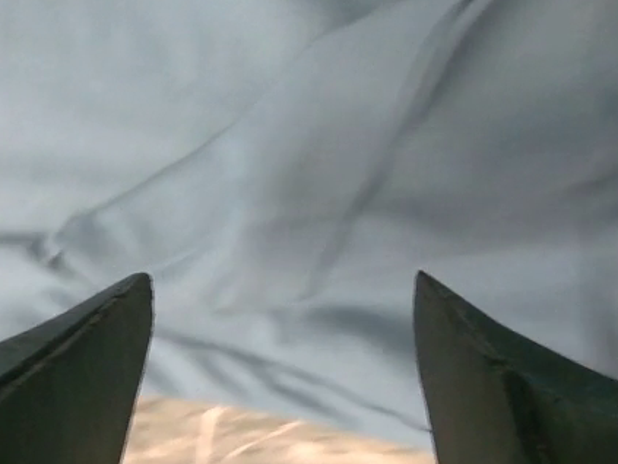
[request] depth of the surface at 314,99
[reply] 8.0in
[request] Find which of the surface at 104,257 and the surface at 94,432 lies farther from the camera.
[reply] the surface at 104,257
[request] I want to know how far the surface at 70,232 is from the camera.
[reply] 9.7in
